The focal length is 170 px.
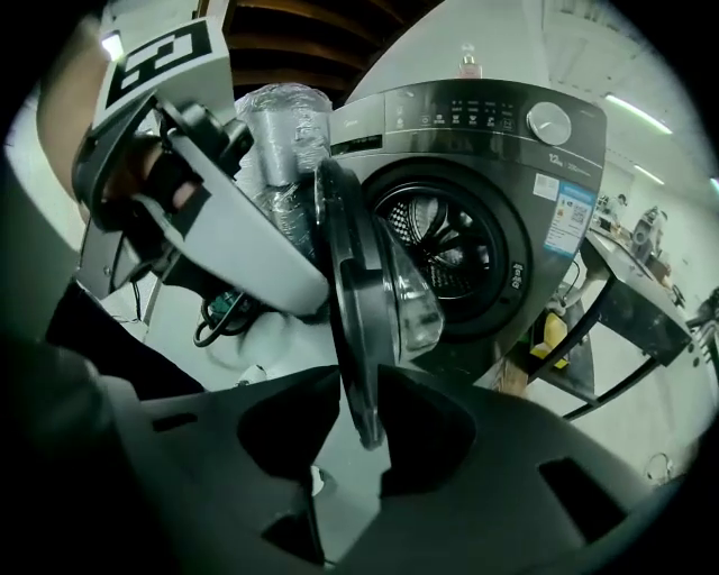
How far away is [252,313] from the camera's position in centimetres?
94.5

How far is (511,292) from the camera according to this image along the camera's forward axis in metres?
0.272

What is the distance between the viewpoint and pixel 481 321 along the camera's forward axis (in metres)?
0.360

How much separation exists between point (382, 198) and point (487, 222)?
232mm

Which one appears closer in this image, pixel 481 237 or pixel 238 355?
pixel 481 237

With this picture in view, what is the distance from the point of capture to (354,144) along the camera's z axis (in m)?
0.329

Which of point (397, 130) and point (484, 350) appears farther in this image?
point (484, 350)

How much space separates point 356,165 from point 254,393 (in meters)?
0.454

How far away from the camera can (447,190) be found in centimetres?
26.7

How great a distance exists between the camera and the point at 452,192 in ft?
0.866

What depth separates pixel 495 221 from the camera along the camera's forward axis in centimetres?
23.7

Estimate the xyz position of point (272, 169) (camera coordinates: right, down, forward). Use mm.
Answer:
(-325, -434, 514)

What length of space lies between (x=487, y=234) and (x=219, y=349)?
1328 mm

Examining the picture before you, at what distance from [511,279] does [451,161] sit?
0.246m

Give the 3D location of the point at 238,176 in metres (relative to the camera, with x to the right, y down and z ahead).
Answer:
(-0.490, -0.440, 0.527)

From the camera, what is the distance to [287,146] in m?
0.495

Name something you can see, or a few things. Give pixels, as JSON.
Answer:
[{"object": "dark grey front-loading washing machine", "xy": [483, 134]}]

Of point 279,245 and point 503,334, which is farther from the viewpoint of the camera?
point 503,334
